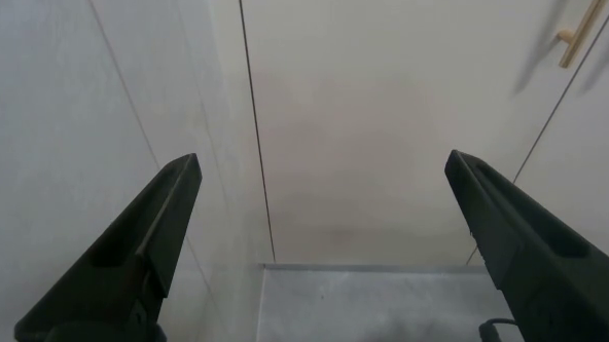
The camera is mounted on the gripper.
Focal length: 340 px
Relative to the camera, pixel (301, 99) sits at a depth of 16 inches.
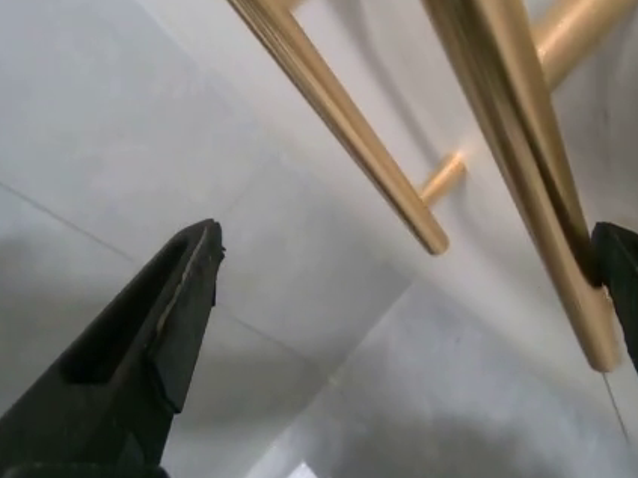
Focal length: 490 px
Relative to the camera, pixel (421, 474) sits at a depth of 27 inches.
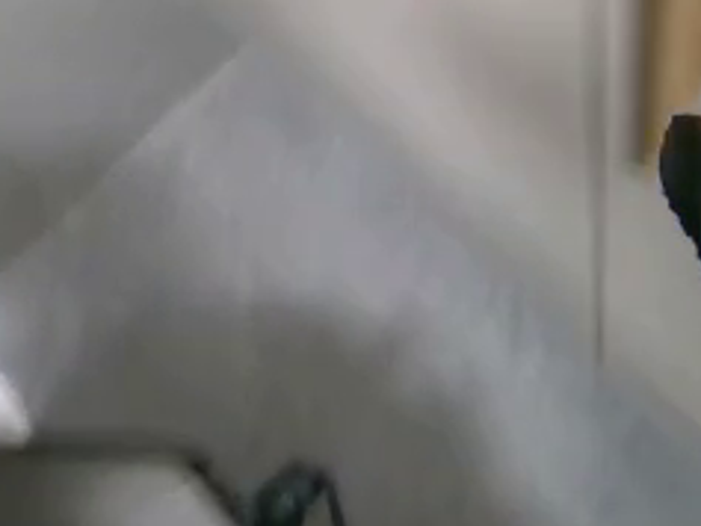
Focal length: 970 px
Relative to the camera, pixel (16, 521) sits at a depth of 23 inches.
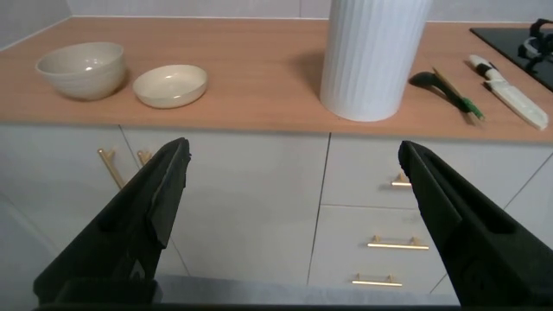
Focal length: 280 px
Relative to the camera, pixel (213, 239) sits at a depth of 33 inches.
